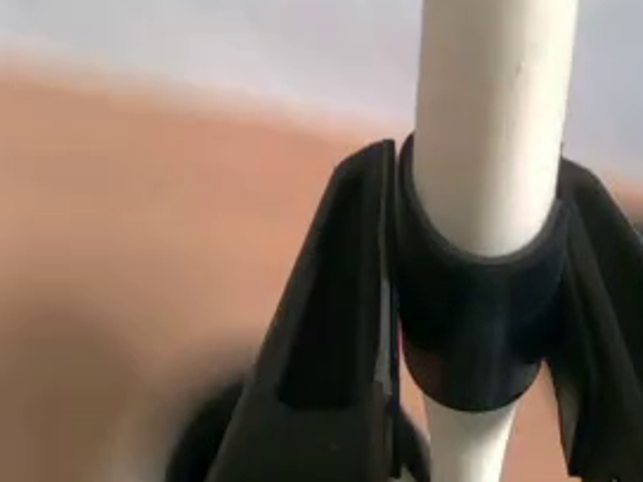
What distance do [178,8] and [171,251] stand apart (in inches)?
8.40

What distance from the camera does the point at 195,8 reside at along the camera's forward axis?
68.9cm

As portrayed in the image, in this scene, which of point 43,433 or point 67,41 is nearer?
point 43,433

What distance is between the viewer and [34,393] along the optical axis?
1.748 feet

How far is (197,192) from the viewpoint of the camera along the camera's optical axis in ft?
2.385

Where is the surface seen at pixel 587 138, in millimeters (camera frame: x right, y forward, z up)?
(349, 982, 135)

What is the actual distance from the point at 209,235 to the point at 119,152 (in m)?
0.114

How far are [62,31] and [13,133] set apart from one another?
0.317 feet

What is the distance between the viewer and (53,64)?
2.332 ft

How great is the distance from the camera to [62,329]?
57.3 cm

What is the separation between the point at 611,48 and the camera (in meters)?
0.842

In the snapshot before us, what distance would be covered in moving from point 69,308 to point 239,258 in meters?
0.159

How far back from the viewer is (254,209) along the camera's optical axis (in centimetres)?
74.7

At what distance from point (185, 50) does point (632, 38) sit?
493mm

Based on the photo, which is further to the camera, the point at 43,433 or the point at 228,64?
the point at 228,64

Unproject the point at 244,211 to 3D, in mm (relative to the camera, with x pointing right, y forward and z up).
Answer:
(-71, 738, 28)

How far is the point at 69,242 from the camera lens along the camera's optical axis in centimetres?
62.8

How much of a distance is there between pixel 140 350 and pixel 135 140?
231 mm

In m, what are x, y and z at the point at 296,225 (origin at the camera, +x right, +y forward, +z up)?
(-0.023, 0.754, 0.015)

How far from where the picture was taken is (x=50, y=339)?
0.564 metres
